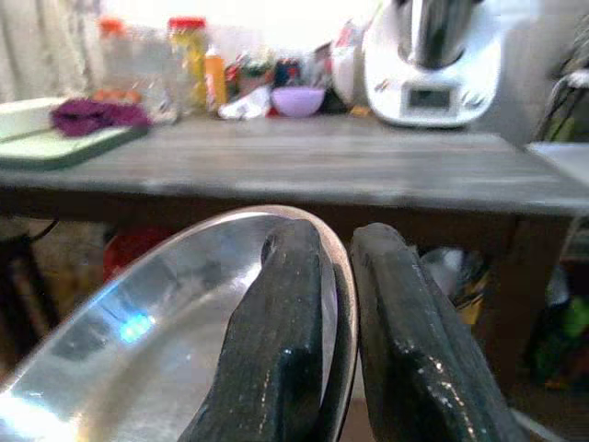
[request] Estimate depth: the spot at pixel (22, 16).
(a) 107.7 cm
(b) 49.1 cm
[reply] a
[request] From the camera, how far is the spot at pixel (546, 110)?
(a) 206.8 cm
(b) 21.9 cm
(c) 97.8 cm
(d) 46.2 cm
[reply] c
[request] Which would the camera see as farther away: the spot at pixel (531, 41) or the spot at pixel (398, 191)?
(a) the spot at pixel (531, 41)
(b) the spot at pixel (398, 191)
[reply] a
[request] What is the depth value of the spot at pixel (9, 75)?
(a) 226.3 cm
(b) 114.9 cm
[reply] b
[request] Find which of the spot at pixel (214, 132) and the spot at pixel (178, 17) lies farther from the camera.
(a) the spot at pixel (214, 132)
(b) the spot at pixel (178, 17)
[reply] b
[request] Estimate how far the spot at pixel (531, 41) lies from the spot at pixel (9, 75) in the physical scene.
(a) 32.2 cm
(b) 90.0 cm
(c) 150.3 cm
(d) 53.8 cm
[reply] c
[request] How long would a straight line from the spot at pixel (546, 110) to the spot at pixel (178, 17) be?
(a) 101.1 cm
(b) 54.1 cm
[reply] a
